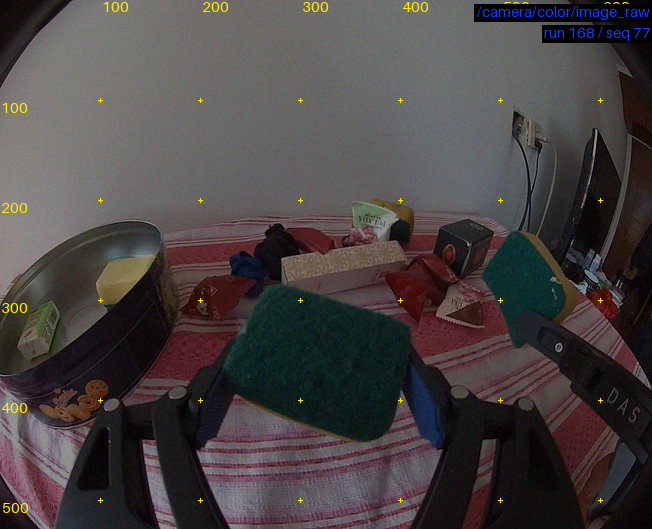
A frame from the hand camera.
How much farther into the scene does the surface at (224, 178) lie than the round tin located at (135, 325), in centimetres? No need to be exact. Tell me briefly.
Estimated 20 cm.
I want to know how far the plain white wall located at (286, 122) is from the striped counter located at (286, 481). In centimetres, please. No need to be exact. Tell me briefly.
approx 41 cm
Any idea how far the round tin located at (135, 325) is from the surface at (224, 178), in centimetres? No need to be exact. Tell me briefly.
28 cm or so.
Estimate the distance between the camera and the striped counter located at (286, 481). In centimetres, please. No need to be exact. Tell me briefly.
Depth: 11 cm.
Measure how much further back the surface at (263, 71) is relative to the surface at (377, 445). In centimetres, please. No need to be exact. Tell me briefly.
By about 13 cm.
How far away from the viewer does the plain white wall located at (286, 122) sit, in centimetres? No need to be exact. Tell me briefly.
I'd say 32 cm.
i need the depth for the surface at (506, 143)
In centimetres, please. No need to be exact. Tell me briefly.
About 43 cm.
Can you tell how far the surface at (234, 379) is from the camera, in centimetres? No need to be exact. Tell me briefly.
The surface at (234, 379) sits about 8 cm away.
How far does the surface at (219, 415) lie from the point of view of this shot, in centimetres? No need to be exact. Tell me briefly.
It's 8 cm away.
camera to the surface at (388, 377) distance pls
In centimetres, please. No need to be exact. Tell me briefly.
It's roughly 9 cm from the lens.
